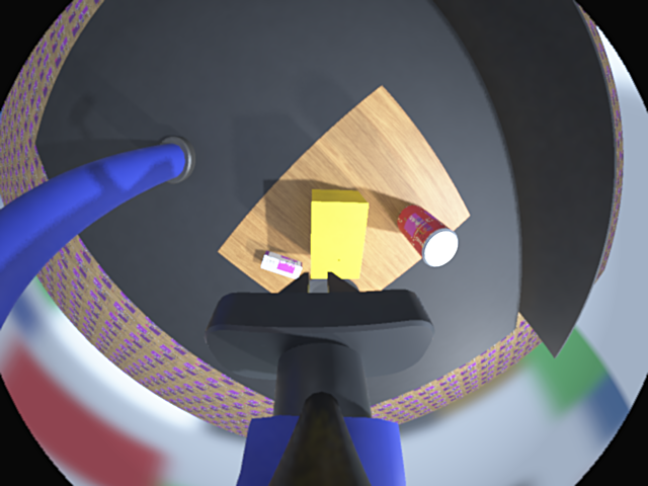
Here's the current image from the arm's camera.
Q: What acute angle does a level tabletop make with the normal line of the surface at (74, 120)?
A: 90 degrees
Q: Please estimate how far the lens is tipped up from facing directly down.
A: 27 degrees
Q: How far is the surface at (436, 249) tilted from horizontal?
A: 0 degrees
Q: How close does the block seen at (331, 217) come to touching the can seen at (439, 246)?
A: 3 inches
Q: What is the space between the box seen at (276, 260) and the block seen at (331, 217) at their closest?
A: 1 inch
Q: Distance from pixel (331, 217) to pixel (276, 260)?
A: 6 inches
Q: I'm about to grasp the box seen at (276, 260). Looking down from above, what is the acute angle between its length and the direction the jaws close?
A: 23 degrees
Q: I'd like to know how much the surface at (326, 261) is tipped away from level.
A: 0 degrees
